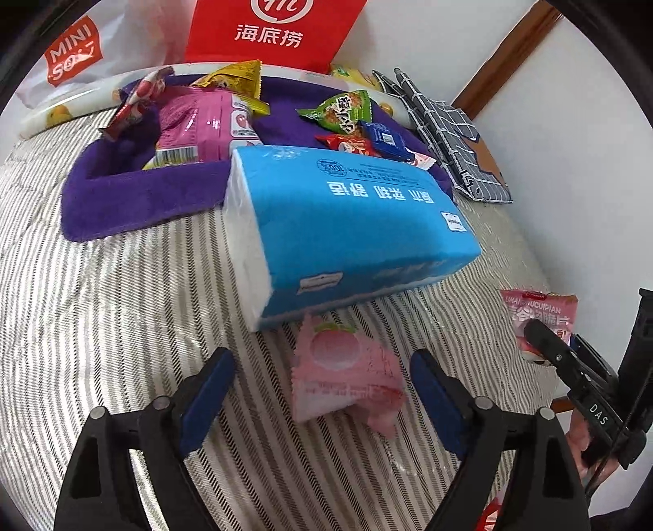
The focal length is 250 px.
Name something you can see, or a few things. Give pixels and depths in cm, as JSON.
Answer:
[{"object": "purple cloth tray", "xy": [135, 196], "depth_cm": 10.8}, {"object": "small pink peach snack packet", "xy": [347, 372], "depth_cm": 10.6}, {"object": "blue tissue pack", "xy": [347, 221], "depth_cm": 10.6}]

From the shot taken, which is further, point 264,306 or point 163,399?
point 264,306

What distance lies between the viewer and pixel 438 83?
0.442 m

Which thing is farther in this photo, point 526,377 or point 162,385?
point 526,377

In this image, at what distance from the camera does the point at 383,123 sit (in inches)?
11.32

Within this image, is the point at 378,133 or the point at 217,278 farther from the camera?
the point at 378,133

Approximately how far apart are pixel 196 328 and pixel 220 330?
1.3 centimetres

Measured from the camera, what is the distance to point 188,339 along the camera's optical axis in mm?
113

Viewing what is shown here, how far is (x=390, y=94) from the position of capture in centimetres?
37.1

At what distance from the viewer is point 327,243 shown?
0.321 feet

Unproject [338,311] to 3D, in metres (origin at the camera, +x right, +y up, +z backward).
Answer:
(0.010, -0.017, -0.152)

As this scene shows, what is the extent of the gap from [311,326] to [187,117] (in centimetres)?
16.0

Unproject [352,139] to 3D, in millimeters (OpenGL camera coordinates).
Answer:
(29, 139, -210)

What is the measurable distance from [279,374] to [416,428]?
0.094 m

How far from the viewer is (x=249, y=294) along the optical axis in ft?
0.365

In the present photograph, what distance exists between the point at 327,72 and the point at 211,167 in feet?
1.113

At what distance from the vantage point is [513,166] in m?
0.452

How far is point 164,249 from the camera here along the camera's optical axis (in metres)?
0.129
